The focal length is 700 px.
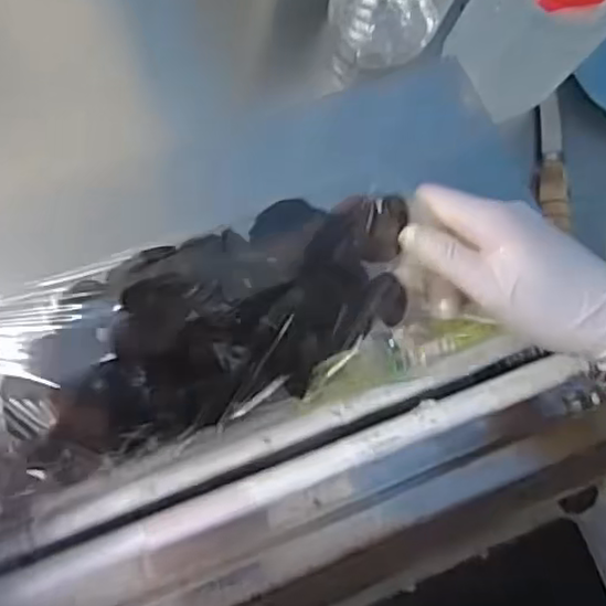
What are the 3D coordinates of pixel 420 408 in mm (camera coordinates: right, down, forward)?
(66, 59, 433)

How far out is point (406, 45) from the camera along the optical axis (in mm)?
651

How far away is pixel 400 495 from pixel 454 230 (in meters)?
0.16

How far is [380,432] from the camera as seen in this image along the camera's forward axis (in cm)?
42.3

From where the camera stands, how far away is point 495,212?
1.195 feet

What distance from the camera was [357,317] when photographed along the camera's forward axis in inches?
14.67

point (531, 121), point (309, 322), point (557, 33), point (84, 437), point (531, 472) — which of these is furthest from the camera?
point (531, 121)

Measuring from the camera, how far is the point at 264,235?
0.35 meters

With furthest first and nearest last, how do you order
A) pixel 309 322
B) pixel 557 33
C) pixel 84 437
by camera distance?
pixel 557 33 → pixel 309 322 → pixel 84 437

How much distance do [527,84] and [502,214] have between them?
0.27m

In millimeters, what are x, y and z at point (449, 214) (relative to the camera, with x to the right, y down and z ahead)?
(74, -47, 367)

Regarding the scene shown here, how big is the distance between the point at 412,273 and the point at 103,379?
6.87 inches

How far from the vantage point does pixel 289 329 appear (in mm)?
365

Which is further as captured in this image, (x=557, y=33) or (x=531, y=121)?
(x=531, y=121)

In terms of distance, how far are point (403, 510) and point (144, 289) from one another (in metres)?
0.20

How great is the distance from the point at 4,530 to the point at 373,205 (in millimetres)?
248

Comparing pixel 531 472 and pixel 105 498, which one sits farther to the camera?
pixel 531 472

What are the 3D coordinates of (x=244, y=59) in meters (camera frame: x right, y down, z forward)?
(-0.063, -0.267, 0.735)

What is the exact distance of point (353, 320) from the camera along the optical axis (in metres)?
0.37

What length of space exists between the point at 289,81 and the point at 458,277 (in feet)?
1.49

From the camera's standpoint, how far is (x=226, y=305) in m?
0.35

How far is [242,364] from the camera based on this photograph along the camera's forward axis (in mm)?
361
